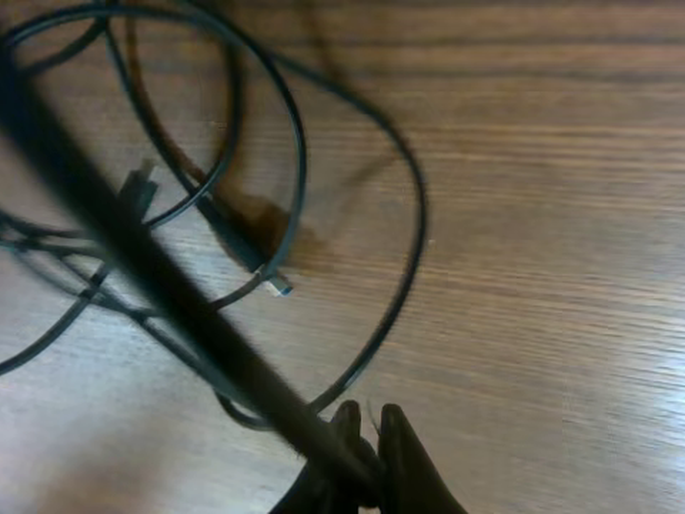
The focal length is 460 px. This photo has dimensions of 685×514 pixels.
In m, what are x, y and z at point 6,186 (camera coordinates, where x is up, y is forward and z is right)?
(0.035, 0.236, -0.163)

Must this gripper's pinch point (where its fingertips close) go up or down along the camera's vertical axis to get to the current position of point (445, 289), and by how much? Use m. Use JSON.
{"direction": "up", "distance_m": 0.023}

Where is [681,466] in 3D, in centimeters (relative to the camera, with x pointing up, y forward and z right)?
(-7.2, 14.9, 11.6)

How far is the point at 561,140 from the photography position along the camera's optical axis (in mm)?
131

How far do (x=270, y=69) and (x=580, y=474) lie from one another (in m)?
0.18

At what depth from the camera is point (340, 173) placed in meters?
0.16

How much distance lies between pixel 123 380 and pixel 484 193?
0.21 metres

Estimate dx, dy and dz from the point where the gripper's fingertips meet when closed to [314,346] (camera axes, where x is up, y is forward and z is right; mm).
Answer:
(-2, 99, -18)

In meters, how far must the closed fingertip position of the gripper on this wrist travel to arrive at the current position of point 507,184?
0.09

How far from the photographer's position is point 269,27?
6.12 inches

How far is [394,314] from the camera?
174 mm

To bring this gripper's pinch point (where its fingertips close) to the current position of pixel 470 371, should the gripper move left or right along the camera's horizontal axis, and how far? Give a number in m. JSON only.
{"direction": "right", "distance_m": 0.041}

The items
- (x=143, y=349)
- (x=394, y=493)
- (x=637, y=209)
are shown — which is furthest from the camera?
(x=143, y=349)

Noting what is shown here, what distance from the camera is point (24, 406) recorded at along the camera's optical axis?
300mm

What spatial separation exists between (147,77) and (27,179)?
9.3 centimetres

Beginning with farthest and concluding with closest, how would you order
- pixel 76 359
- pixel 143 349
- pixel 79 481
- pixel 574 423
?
pixel 79 481
pixel 76 359
pixel 143 349
pixel 574 423

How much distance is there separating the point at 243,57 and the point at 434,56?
0.07m

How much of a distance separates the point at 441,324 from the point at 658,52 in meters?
0.11

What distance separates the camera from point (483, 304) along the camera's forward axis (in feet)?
0.52

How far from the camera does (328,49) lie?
0.492 feet

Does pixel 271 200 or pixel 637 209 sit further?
pixel 271 200

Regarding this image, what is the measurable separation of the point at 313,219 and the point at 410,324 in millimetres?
54

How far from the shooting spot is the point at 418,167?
15.1cm

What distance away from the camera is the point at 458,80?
137mm

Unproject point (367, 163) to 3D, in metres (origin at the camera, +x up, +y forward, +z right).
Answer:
(0.032, 0.158, 0.009)

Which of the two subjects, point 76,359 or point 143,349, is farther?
point 76,359

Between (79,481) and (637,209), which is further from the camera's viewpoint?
(79,481)
